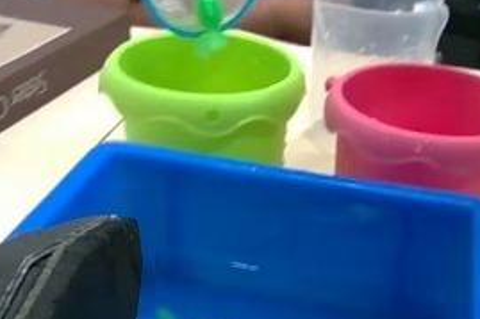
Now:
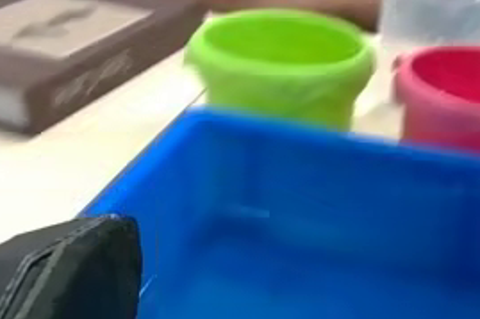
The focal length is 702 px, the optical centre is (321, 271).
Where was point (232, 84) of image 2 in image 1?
[150, 116]
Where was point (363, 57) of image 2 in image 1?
[293, 81]
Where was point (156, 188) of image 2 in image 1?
hidden
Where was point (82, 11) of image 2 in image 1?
out of view
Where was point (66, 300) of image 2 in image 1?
on the gripper
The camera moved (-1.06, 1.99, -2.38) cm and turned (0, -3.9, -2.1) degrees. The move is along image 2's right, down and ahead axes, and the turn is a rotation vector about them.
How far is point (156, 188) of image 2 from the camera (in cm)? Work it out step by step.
Same point in image 1: hidden, so can't triangulate
Depth ≈ 32.3 cm
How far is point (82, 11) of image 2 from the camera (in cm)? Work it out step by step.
Same point in image 1: out of view, so can't triangulate
Depth ≈ 62.8 cm
